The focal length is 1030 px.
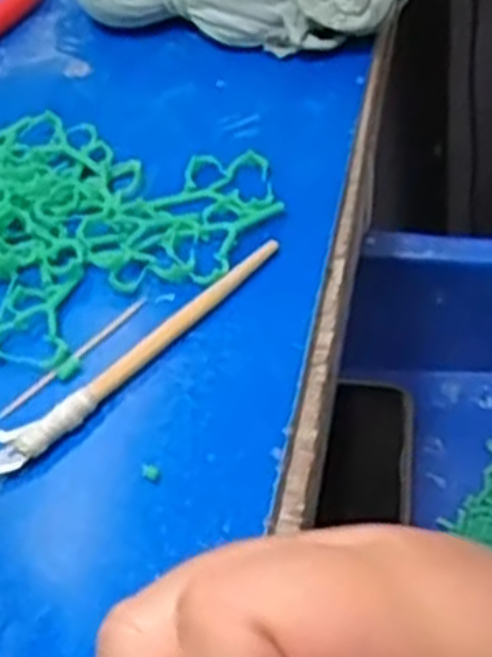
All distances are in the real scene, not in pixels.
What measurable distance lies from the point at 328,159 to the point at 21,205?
10.9 centimetres

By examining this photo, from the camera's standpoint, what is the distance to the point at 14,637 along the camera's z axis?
10.48 inches

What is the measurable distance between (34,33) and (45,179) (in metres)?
0.112

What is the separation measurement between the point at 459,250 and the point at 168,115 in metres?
0.127

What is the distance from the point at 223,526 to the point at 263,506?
0.012 meters

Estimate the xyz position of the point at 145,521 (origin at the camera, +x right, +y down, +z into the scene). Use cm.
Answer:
(-2.7, 5.2, 28.1)

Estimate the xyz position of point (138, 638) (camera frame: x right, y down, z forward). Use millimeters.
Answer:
(-16, 47, 158)

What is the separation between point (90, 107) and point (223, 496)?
0.606 feet

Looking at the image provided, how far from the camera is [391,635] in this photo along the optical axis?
14.6cm

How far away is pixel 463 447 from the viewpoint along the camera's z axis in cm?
44.2

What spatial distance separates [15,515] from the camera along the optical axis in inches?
11.36

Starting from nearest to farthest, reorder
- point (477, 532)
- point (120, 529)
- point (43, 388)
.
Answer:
point (120, 529), point (43, 388), point (477, 532)

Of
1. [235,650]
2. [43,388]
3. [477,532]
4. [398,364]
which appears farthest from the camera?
[398,364]

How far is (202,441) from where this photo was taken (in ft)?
0.967

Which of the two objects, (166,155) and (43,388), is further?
(166,155)

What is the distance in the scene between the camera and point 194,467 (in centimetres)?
29.0

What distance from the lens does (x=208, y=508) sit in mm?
281

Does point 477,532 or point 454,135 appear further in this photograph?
point 454,135

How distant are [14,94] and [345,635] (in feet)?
1.056

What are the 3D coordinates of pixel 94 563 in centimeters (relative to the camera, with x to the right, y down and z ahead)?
(-4.0, 6.2, 27.5)

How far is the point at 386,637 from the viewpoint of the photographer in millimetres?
146

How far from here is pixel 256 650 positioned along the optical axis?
0.467 feet

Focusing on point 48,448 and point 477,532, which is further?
point 477,532
